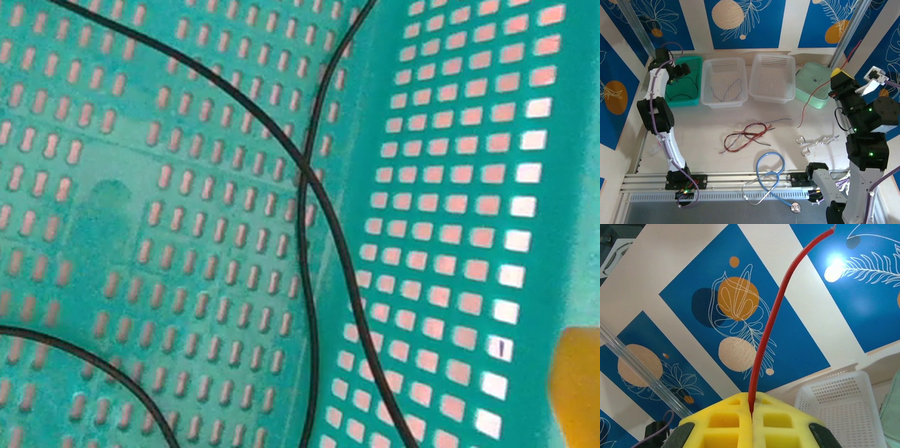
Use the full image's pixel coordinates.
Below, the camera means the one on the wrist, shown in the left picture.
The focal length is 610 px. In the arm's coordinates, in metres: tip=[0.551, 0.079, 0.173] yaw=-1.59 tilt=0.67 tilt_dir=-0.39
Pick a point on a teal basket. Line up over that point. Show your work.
Teal basket: pixel (493, 154)
Spot straight below the gripper: (152, 290)
Error right in the picture ≈ 0.103 m
Error up in the picture ≈ 0.045 m
Picture right, in the arm's axes = (cos(yaw), sin(yaw)) = (cos(-1.59), sin(-1.59)) = (-0.019, -1.000)
Picture up, in the arm's axes = (-sin(yaw), cos(yaw)) = (1.000, -0.019)
Move = error right · picture right + error up · picture up = 0.103 · (-0.019, -1.000) + 0.045 · (1.000, -0.019) = (0.043, -0.104) m
Target = tip + move = (0.551, 0.079) + (0.043, -0.104) = (0.594, -0.025) m
Distance to move = √(0.043² + (-0.104)²) = 0.113 m
Lined up before the move (within 0.02 m)? 0.113 ≥ 0.02, so no
